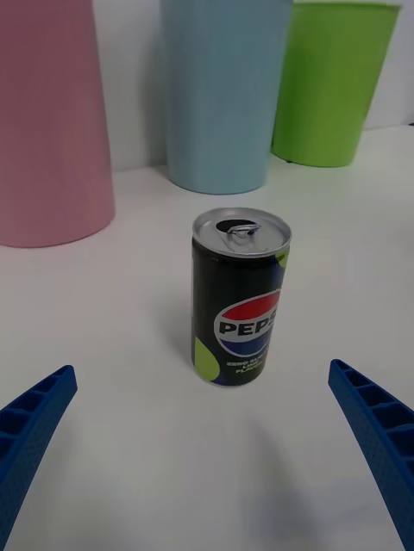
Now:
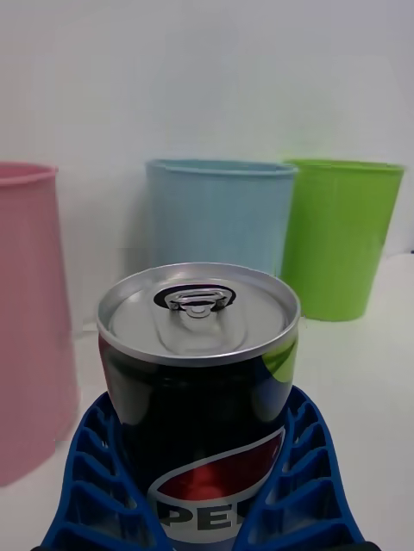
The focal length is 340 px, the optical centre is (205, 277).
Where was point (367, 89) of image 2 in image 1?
out of view
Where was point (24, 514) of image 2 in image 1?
[88, 251]
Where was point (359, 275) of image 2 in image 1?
[348, 121]
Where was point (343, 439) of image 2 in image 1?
[317, 226]
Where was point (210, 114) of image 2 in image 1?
out of view
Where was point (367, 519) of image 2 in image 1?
[326, 257]
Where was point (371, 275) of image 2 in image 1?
[360, 123]
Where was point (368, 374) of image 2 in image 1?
[345, 196]
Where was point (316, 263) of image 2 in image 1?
[311, 109]
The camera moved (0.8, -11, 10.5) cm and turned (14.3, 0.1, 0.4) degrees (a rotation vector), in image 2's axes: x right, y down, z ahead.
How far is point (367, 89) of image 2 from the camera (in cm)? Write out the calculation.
In image 1: out of view, so can't triangulate
Depth by eye ≈ 55.8 cm
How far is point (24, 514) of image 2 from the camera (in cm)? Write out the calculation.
In image 1: (88, 251)
Lens distortion: small
With the camera's turn undone = (88, 251) rotated by (-14.3, -0.1, -0.4) degrees = (86, 337)
Parallax in y = 337 - 514 = -177 px
Pixels from centre = 337 - 277 = 60 px
Depth = (focal length × move down - pixels from centre × move ahead) / parallax = (340 × (-11) - 60 × 10.5) / (-177) = (-3740 - 630) / (-177) = -4370 / (-177) = 24.7 cm
